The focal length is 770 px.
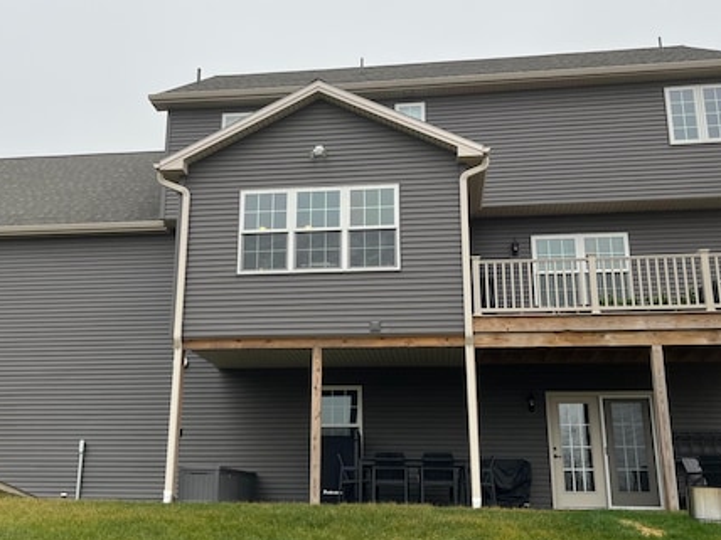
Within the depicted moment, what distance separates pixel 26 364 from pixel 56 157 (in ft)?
20.4

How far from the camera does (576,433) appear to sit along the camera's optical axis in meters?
13.3

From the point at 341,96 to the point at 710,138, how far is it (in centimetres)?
674

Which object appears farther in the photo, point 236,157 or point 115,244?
point 115,244

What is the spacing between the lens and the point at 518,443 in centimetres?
1324

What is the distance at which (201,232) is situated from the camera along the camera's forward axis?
38.9 feet

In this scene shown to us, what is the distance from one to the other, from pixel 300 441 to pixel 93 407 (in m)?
3.89

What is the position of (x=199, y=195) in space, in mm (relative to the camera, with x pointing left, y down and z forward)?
(2556, -1177, 12033)

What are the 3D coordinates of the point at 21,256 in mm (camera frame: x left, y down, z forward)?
(6660, -265, 14669)

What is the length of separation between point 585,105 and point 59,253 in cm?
1037

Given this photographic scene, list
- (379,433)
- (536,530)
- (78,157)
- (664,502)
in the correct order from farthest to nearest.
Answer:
1. (78,157)
2. (379,433)
3. (664,502)
4. (536,530)

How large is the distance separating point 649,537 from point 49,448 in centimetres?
1027

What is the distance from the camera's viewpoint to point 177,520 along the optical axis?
8516 mm

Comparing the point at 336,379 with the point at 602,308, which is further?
the point at 336,379

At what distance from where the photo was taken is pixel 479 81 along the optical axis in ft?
47.4

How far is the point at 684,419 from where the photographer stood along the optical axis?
517 inches

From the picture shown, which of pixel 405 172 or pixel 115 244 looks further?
pixel 115 244

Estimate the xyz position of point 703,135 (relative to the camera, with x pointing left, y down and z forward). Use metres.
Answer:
(-6.05, -2.39, 13.96)

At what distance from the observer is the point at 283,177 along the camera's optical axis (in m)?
12.0

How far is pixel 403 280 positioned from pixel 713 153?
645 cm

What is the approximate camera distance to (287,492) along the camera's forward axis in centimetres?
1335

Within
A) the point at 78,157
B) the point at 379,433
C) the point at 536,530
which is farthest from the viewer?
the point at 78,157

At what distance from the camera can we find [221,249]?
38.5ft
